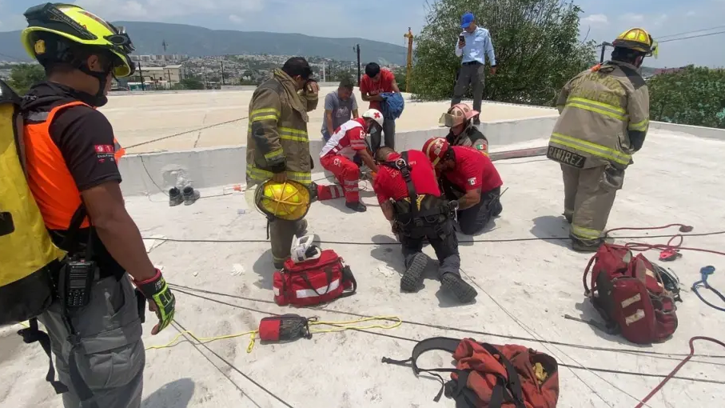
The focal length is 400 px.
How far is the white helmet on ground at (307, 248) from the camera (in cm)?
305.9
